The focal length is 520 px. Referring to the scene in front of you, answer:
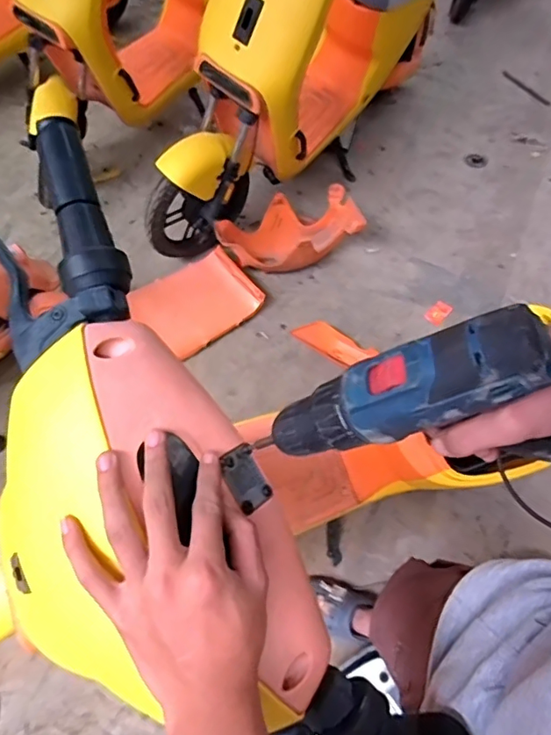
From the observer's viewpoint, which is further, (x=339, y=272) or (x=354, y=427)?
(x=339, y=272)

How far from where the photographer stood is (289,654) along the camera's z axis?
0.365 meters

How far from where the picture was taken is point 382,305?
1.655m

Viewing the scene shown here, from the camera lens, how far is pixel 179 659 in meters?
0.303

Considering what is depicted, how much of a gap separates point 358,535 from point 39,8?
5.315ft

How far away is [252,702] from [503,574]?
31.5cm

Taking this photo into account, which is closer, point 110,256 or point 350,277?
point 110,256

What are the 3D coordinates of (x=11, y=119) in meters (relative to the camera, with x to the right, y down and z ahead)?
(-1.126, -1.057, 2.248)

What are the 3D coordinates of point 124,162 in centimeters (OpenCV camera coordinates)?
(-57.9, -78.6, 201.3)

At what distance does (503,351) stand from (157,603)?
0.236 m

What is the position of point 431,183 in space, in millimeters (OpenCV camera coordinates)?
(576, -681, 1940)

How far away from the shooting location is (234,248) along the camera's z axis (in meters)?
1.593

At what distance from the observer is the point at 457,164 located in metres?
2.001

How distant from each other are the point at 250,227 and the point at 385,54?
0.678 m

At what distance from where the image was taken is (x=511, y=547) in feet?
4.206

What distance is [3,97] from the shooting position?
2.280 m

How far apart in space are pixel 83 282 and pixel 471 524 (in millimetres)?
1206

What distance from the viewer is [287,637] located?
1.207 feet

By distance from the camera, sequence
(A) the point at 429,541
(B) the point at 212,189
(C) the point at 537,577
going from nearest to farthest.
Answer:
1. (C) the point at 537,577
2. (A) the point at 429,541
3. (B) the point at 212,189

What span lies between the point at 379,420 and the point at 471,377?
0.059 metres

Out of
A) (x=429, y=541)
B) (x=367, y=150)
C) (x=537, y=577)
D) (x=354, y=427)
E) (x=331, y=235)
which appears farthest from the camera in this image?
(x=367, y=150)

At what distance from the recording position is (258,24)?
1.205 meters

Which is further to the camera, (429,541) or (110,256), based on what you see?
(429,541)
